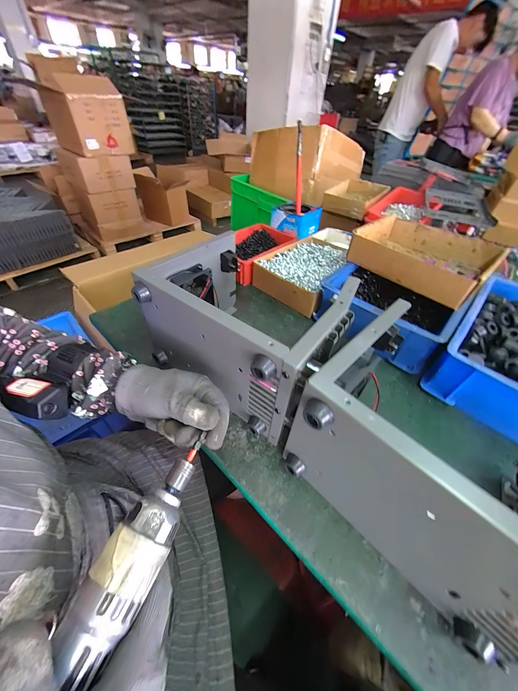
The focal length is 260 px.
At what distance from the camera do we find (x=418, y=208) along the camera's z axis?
733mm

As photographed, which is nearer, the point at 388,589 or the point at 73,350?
the point at 388,589

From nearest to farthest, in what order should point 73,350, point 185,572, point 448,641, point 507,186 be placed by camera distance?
1. point 448,641
2. point 73,350
3. point 185,572
4. point 507,186

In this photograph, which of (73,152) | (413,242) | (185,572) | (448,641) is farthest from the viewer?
(73,152)

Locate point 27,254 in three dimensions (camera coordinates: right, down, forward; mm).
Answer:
(-1732, -680, 1921)

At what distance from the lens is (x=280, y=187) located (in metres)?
1.09

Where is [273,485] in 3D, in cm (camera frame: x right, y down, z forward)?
(1.6, 15.6, 28.5)

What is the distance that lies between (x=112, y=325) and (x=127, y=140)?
7.885 feet

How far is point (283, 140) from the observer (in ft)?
3.19

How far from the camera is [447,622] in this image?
0.718 feet

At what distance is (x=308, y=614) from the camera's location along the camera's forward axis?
704mm

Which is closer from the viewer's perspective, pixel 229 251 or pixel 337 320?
pixel 337 320

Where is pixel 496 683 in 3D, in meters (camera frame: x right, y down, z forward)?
(0.183, 0.260, 0.197)

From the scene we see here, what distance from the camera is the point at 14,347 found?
284 millimetres

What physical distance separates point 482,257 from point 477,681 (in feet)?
1.89

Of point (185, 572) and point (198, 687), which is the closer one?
point (198, 687)

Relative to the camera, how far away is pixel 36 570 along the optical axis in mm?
176

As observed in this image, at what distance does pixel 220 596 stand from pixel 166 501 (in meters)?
0.29

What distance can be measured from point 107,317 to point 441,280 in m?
0.56

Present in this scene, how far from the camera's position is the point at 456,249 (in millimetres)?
514

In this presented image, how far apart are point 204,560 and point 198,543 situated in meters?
0.02

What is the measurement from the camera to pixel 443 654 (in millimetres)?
207

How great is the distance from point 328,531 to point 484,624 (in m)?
0.12
